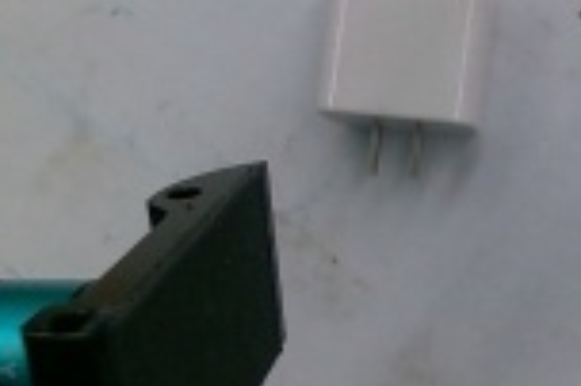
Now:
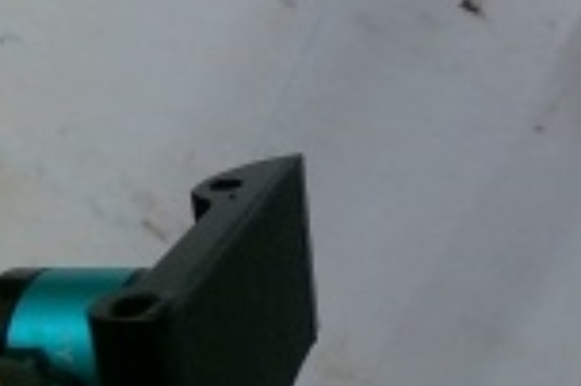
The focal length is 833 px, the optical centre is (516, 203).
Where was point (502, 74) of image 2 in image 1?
out of view
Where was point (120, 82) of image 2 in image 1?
[228, 62]
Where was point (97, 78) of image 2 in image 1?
[205, 56]
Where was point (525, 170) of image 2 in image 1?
out of view
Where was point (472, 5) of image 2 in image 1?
out of view
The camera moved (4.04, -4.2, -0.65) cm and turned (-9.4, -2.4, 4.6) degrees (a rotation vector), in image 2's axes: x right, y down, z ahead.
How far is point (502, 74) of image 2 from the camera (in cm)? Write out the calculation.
Same point in image 1: out of view, so can't triangulate
Estimated depth ≈ 25.2 cm
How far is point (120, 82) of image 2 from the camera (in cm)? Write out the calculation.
Same point in image 1: (228, 62)
Lens distortion: small
Corrected for the turn = (228, 62) rotated by (9.4, 2.4, -4.6) degrees = (240, -57)
Disparity in y = -57 - 82 = -139 px
Pixels from centre = -57 - 203 = -260 px
Depth = (focal length * move down - pixels from centre * move ahead) / disparity = (833 * (-4.2) - (-260) * (-0.65)) / (-139) = (-3498.6 - 169) / (-139) = -3667.6 / (-139) = 26.4 cm
